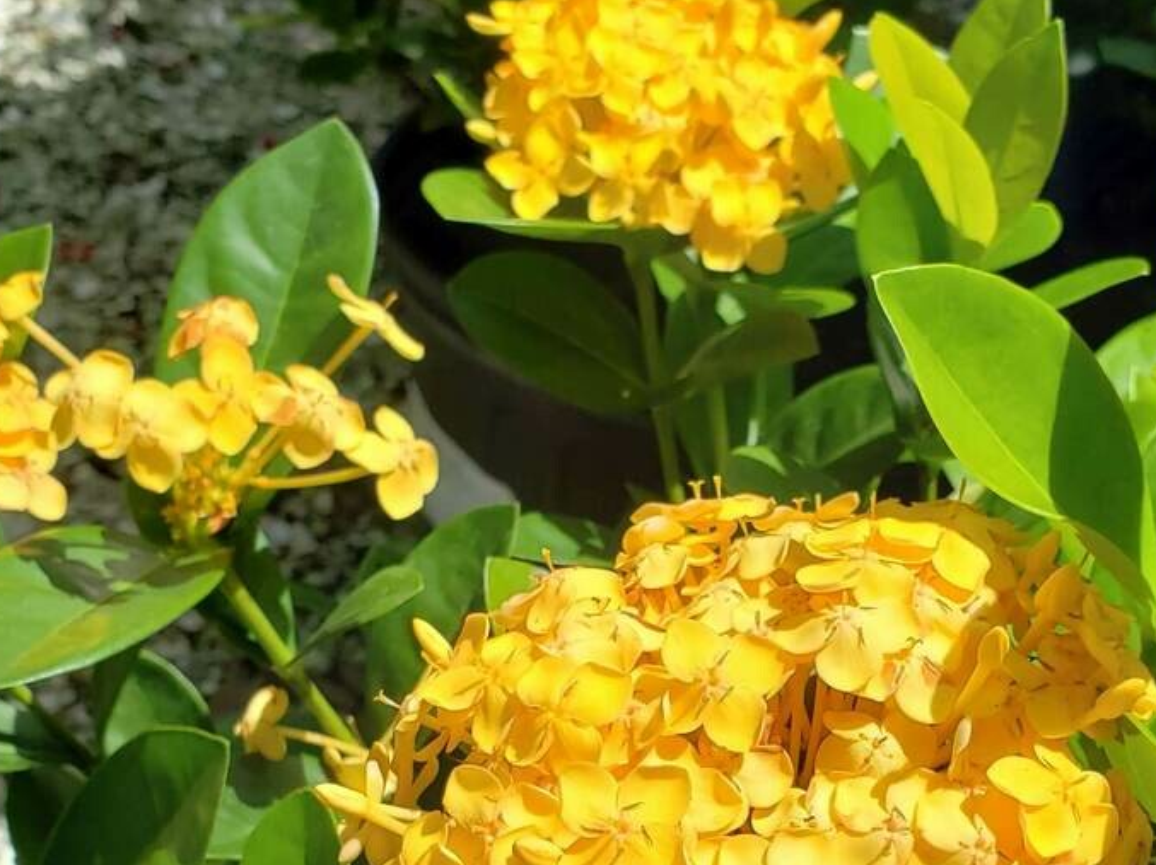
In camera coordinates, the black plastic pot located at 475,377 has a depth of 103 cm.
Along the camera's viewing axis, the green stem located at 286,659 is 64 cm out.
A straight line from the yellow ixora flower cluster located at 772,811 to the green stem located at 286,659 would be 16 cm long.
